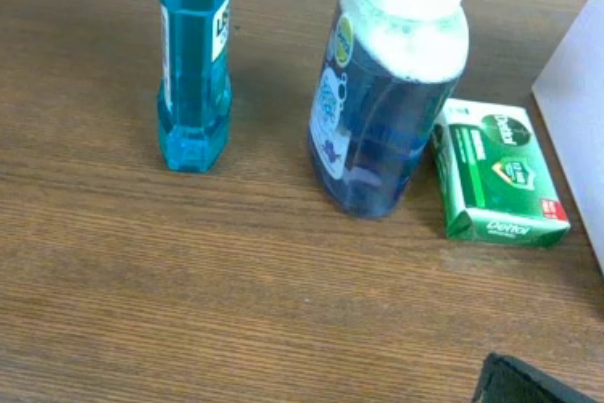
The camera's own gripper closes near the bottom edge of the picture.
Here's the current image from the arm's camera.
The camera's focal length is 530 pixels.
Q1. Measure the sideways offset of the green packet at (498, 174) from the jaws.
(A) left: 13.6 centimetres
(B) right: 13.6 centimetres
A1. B

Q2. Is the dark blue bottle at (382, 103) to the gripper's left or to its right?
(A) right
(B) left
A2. A

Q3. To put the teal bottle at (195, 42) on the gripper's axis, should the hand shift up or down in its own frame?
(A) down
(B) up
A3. B

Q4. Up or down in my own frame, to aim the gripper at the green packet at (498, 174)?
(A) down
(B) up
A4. A

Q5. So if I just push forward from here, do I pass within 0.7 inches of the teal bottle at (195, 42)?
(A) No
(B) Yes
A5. A

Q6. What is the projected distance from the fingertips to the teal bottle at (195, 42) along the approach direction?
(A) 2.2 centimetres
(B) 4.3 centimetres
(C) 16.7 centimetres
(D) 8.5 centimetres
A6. C

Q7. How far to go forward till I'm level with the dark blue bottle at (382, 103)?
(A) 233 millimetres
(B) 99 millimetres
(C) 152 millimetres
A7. C

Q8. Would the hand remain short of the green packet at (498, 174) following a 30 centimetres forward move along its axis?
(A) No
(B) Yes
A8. A

